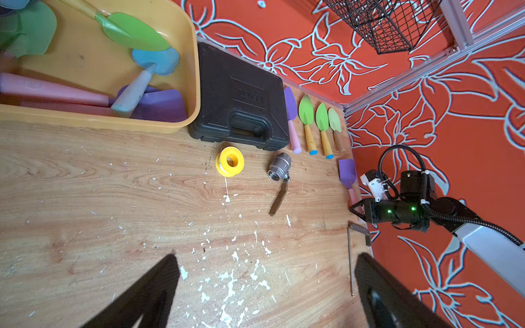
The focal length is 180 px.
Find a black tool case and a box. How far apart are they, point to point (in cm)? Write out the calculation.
Black tool case: pixel (239, 96), depth ~ 39.8 cm
Box: pixel (85, 121), depth ~ 23.8 cm
Gap across the image ~ 19.5 cm
Depth gap = 39.8 - 23.8 = 16.0 cm
Straight-line distance = sqrt(gap across the image**2 + depth gap**2) = sqrt(19.5**2 + 16.0**2) = 25.2 cm
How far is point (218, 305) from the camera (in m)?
0.328
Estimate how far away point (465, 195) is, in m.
0.538
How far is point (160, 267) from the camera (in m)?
0.082
